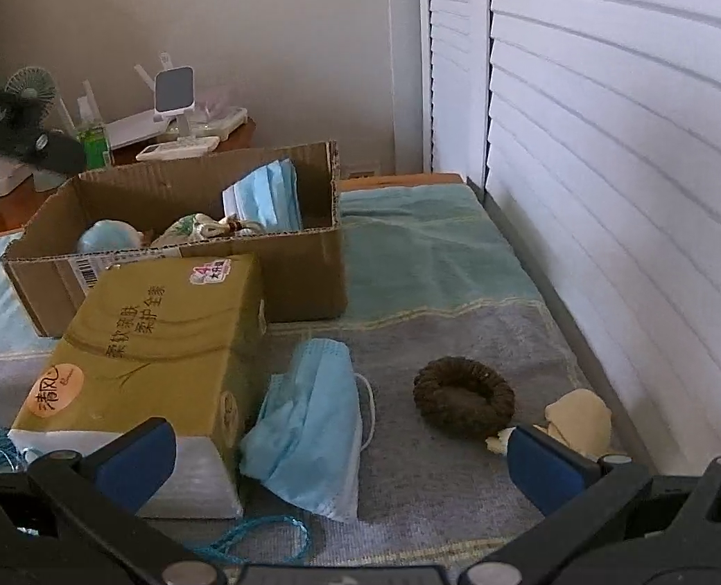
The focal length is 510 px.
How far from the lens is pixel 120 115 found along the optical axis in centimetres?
91.0

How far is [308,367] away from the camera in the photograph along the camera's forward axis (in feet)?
0.775

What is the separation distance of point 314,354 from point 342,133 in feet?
2.701

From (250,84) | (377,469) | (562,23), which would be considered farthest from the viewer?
(250,84)

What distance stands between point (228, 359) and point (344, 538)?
0.088 m

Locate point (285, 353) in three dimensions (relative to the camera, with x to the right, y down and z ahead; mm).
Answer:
(-43, 35, 290)

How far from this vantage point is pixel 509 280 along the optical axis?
33.3 cm

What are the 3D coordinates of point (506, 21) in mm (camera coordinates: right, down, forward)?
(118, -218, 363)

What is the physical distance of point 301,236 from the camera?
27.8 centimetres

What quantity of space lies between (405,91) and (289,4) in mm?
275

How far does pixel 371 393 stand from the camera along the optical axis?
0.245 meters

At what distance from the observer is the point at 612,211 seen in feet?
0.832

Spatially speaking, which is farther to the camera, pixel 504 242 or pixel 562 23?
pixel 504 242

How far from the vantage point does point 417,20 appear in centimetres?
84.7

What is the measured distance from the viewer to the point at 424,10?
2.650 feet

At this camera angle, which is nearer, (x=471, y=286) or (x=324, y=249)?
(x=324, y=249)

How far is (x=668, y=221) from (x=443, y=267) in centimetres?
16.7

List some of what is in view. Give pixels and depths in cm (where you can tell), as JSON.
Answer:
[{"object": "yellow tissue pack", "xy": [168, 345], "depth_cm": 21.1}, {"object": "loose face mask", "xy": [313, 435], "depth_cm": 20.0}, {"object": "blue cord", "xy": [265, 538]}, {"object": "dark woven ring", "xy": [464, 397]}]
